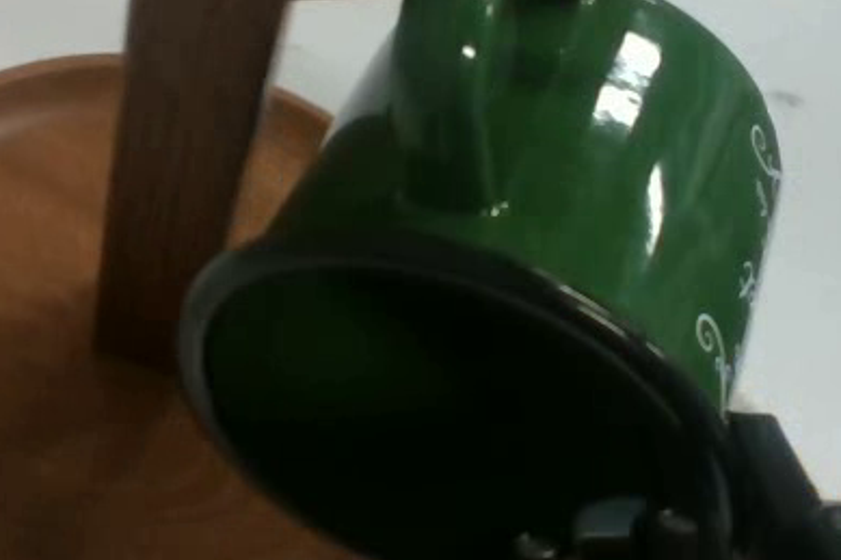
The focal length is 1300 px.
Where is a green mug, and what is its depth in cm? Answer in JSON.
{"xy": [517, 241], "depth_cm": 15.4}
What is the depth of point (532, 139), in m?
0.167
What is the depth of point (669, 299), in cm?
16.3
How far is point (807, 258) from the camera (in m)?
0.399
